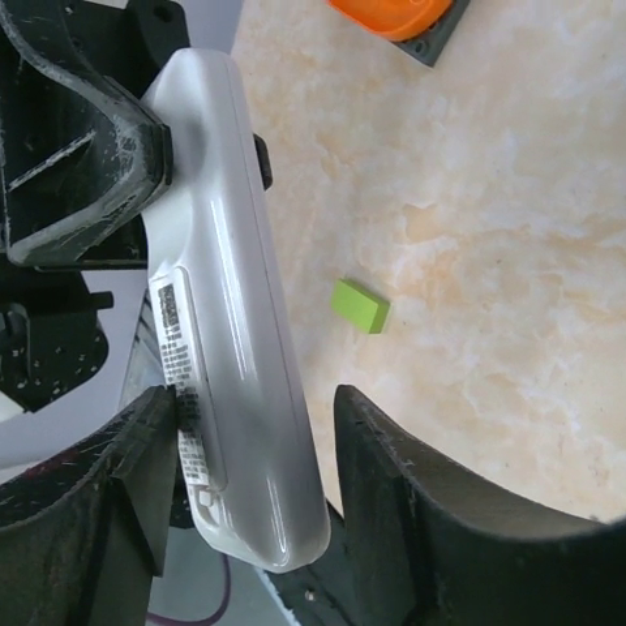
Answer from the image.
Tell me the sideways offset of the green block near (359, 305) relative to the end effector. I'd say 2.9in right.
